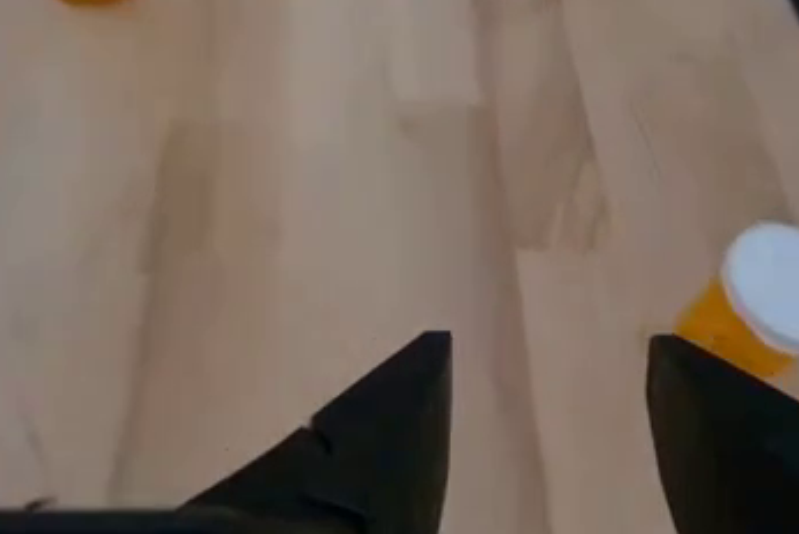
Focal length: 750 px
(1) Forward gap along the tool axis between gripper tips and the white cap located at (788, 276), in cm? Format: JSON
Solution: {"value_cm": 13.1}
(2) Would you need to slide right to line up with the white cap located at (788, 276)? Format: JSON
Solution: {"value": true}
